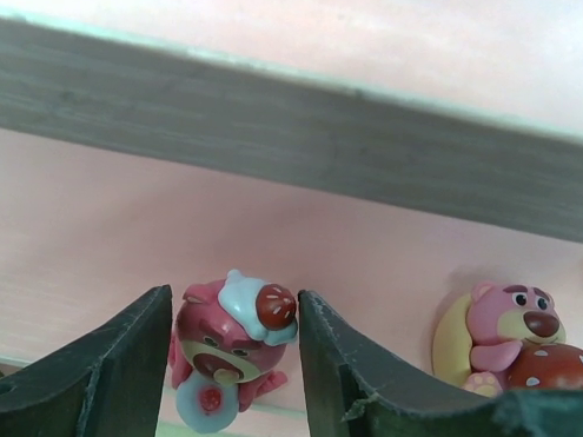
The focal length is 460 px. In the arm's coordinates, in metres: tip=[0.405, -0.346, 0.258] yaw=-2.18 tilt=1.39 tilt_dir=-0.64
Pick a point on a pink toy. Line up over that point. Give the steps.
Pink toy: at (234, 326)
Where the gripper would land: (234, 299)
Error right in the picture ≈ -0.001 m
Error up in the picture ≈ -0.011 m
Picture right, in the arm's axes = (cos(yaw), sin(yaw)) = (cos(-2.18), sin(-2.18)) = (-0.572, -0.820)
Picture up, in the arm's axes = (-sin(yaw), cos(yaw)) = (0.820, -0.572)
Move = error right × picture right + error up × picture up = -0.001 × (-0.572, -0.820) + (-0.011) × (0.820, -0.572) = (-0.008, 0.007) m
New position = tip + move = (0.405, -0.346) + (-0.008, 0.007) = (0.397, -0.339) m
Distance to move = √((-0.008)² + 0.007²) = 0.011 m
Lined up before moving (within 0.02 m)? 0.011 < 0.02, so yes
